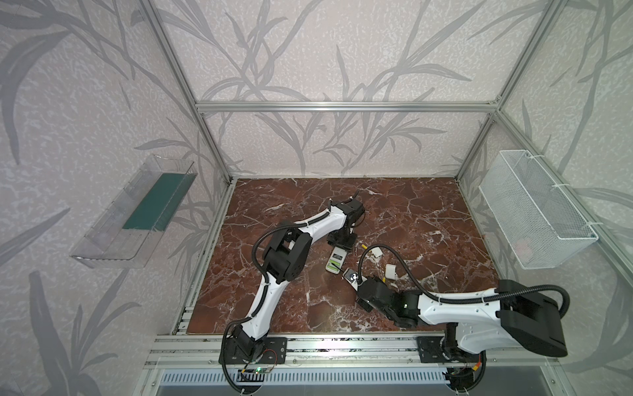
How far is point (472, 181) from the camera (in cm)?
119.8
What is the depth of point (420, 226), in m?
1.069
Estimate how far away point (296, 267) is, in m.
0.586
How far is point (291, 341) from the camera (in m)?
0.787
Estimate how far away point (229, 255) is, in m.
0.972
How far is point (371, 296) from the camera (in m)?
0.618
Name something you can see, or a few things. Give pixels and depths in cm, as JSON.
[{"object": "aluminium base rail", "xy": [166, 351], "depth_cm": 76.9}]
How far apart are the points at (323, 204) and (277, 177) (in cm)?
32.1
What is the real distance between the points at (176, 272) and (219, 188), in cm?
46.4
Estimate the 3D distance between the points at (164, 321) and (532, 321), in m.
1.027
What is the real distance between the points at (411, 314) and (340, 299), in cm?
33.2
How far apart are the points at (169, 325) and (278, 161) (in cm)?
79.0
